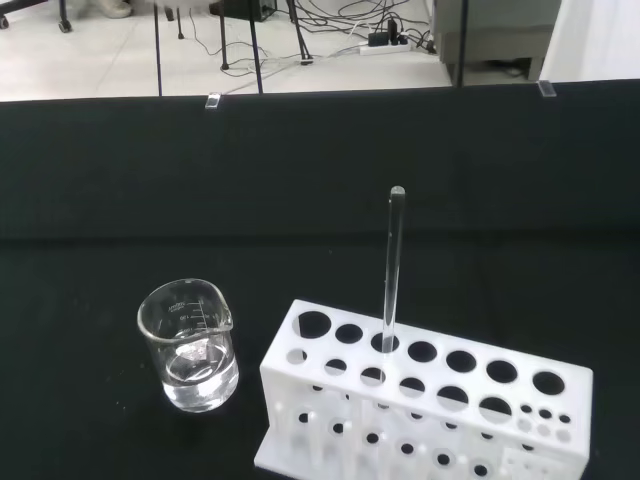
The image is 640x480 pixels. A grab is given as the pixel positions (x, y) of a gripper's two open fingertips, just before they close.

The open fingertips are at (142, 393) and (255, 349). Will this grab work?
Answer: No

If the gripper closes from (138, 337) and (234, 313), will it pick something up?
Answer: Yes

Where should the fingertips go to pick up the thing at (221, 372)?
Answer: [[133, 349], [241, 314]]

